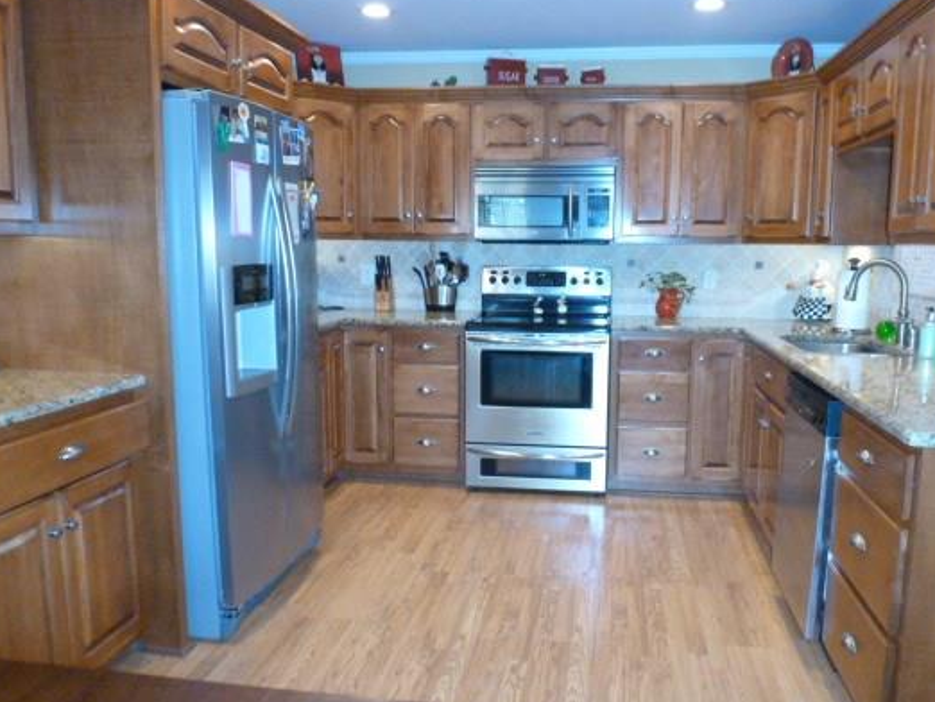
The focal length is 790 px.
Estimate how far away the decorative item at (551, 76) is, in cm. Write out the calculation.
Edge pixels: (534, 76), (569, 76)
Real span ~ 18.8 cm
Span in the image = 569 - 534 = 35 px
Depth = focal length * real span / span in the image = 790 * 18.8 / 35 = 424.3 cm
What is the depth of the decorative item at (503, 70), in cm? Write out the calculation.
Edge pixels: (484, 71), (527, 71)
Real span ~ 23.9 cm
Span in the image = 527 - 484 = 43 px
Depth = focal length * real span / span in the image = 790 * 23.9 / 43 = 439.1 cm
